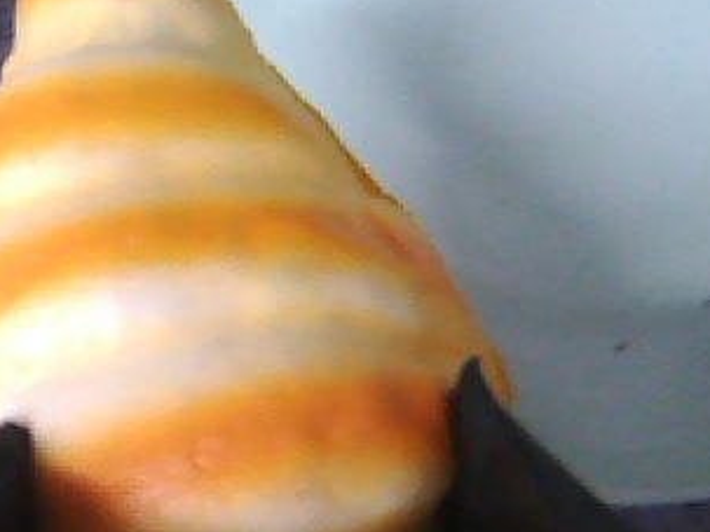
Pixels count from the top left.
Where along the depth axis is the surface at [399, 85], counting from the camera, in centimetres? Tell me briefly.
I'd say 24.2cm.
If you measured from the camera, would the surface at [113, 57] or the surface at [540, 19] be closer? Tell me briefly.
Closer: the surface at [113, 57]
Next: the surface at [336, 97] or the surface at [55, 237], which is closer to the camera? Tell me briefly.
I'd say the surface at [55, 237].
